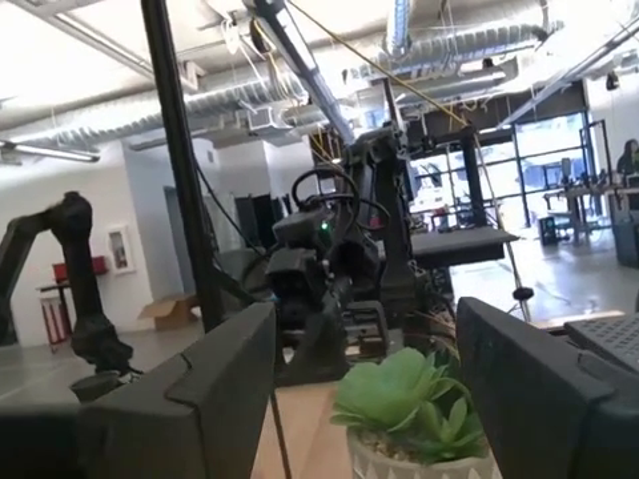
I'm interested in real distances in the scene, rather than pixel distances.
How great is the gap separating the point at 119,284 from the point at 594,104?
599.9cm

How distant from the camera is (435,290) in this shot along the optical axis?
72.8 centimetres

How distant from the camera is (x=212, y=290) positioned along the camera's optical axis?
2.549ft

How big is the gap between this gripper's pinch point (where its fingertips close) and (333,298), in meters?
0.365

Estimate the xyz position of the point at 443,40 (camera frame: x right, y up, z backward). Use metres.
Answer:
(1.190, 1.898, -4.088)

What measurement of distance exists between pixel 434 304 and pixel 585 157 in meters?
5.107

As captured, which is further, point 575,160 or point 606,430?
point 575,160

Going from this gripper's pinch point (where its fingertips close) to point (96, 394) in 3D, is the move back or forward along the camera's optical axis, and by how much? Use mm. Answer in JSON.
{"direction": "forward", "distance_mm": 189}

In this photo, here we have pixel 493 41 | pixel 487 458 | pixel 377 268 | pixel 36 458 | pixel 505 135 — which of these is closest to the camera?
pixel 36 458

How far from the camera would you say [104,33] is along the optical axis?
3.636 meters

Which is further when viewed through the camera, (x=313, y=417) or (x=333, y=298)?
(x=313, y=417)

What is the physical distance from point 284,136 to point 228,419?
5576 mm

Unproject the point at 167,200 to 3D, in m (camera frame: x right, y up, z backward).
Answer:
(-2.050, 0.527, -5.866)

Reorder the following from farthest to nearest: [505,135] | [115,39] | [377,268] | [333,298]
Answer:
[505,135]
[115,39]
[377,268]
[333,298]

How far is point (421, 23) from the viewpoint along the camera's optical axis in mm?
4081

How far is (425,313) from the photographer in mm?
732

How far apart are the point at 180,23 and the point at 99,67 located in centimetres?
100.4

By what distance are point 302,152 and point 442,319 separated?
4.997 metres

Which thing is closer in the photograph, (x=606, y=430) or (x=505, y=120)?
(x=606, y=430)

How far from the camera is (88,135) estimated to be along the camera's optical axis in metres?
4.703

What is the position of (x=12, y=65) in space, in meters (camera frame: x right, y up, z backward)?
(-2.670, 1.512, -3.796)

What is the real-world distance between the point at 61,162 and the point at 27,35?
2.107 meters

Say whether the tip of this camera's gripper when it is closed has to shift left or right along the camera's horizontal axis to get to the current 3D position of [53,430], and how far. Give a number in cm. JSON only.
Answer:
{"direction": "left", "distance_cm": 3.4}

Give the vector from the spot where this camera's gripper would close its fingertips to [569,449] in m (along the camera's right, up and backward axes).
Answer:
(0.025, -0.013, 0.044)

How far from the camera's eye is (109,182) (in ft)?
17.393

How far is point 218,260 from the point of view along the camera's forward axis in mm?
801

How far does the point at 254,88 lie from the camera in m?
4.292
